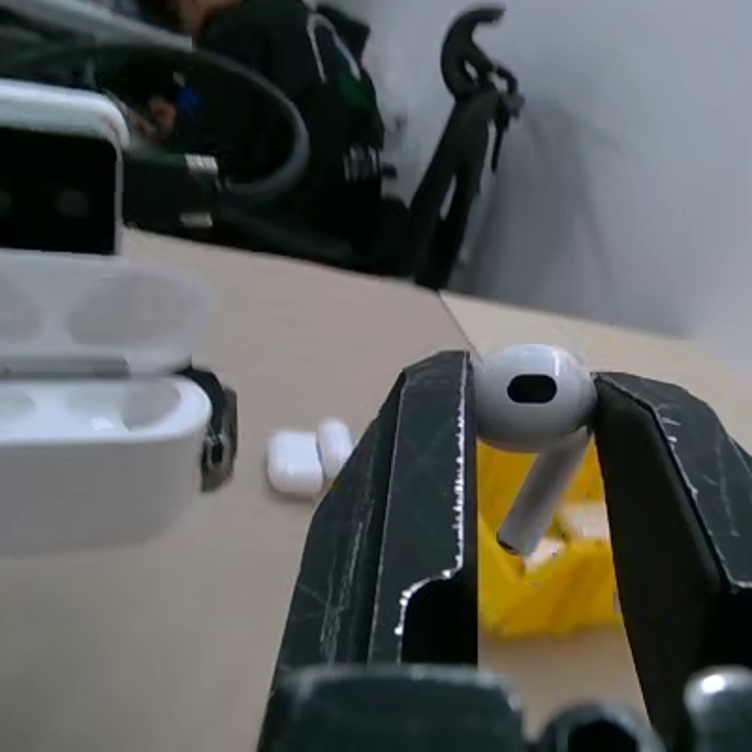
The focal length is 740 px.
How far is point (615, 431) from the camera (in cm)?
8.8
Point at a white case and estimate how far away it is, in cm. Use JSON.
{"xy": [47, 431], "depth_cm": 11.1}
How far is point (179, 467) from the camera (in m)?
0.12
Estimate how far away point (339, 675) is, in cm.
4.9
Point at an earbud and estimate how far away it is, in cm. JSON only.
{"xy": [536, 393], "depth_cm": 9.7}
